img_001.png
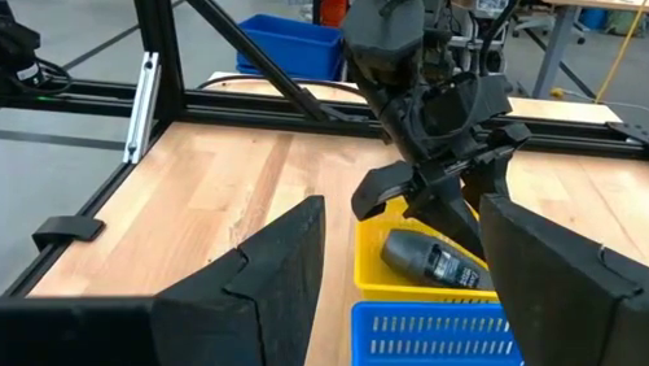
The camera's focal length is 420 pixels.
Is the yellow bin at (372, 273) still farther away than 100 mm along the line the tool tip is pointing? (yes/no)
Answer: yes
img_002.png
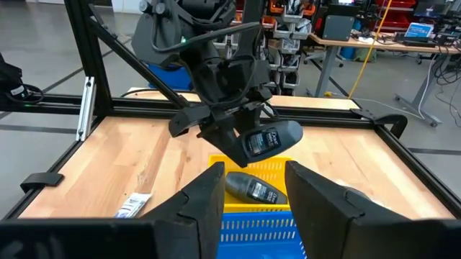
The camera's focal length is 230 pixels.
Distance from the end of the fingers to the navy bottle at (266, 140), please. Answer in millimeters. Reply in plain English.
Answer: Close to 189 mm.
